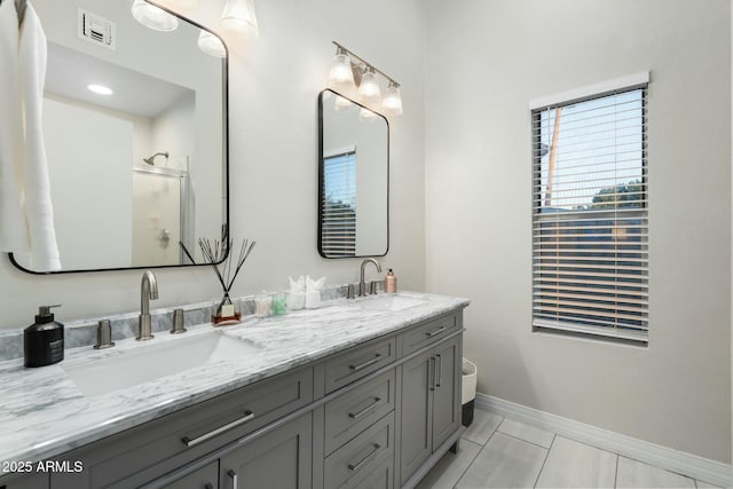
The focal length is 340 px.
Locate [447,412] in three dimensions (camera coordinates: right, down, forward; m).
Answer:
(0.44, 0.92, 1.88)

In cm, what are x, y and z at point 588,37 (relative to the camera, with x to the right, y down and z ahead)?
(138, -129, 212)

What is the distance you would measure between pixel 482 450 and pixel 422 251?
4.63 ft

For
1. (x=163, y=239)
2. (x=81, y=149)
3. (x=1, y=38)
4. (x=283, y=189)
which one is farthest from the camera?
(x=283, y=189)

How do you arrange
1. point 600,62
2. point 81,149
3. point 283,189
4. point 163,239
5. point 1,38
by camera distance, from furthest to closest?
point 600,62 → point 283,189 → point 163,239 → point 81,149 → point 1,38

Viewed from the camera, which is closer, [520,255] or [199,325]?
[199,325]

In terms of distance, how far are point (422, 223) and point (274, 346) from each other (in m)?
1.90

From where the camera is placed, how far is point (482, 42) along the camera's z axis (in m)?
2.51

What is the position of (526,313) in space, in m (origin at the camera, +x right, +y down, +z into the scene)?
(1.09, 0.47, 2.33)

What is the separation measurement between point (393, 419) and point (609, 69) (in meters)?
2.32

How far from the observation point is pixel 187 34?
1366 mm

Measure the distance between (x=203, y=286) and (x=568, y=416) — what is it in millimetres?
2310

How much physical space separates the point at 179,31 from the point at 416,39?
196 cm

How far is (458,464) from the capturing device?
6.27 ft

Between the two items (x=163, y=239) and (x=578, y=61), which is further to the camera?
(x=578, y=61)

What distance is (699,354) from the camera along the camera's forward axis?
182cm

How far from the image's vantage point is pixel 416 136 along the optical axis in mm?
2723

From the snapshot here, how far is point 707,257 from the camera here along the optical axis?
1.79 meters

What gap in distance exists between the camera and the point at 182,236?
4.45ft

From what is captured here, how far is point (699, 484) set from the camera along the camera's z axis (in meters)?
1.78

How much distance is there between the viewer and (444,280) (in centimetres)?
270

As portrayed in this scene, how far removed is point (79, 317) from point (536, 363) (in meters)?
2.46

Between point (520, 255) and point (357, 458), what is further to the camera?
point (520, 255)
